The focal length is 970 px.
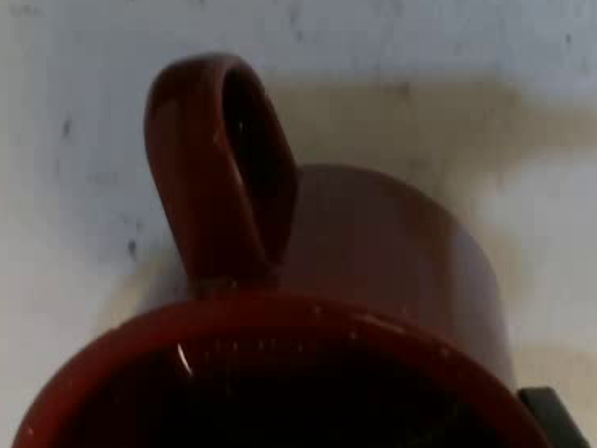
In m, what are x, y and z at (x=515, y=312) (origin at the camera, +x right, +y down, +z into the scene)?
(0.061, 0.025, 0.269)

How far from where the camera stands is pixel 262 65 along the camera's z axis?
0.865 feet

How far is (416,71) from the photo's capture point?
0.846ft

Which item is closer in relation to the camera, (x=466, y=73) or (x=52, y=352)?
(x=466, y=73)

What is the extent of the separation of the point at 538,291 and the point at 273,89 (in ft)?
0.301

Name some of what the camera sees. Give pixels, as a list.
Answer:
- red mug [292,419]

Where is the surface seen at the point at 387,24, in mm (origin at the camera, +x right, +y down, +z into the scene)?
(23, -52, 256)

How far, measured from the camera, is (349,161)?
0.872ft

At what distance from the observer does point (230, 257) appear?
0.461ft

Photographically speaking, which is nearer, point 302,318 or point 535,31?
point 302,318

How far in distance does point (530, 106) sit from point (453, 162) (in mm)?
25

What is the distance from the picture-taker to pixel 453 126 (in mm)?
260

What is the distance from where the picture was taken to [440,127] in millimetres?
260

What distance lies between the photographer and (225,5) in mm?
262

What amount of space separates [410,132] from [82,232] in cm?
9.8

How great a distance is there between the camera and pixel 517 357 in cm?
27.2

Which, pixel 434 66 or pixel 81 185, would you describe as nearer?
pixel 434 66

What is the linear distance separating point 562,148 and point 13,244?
0.157 m
